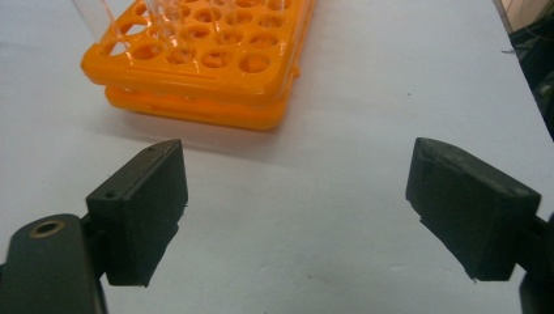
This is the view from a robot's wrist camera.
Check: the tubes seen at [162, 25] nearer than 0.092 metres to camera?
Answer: nope
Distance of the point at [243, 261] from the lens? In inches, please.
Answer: The distance from the camera to the point at [243, 261] is 5.7 inches.
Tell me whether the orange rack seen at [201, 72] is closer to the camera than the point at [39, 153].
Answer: yep
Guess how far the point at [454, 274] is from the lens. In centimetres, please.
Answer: The camera sees the point at [454, 274] at a depth of 13.9 centimetres.
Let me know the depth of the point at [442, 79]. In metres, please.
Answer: From the viewpoint of this photo, the point at [442, 79] is 0.223 metres away.
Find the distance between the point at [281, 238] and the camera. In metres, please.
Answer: The distance between the lens and the point at [281, 238] is 0.151 metres.
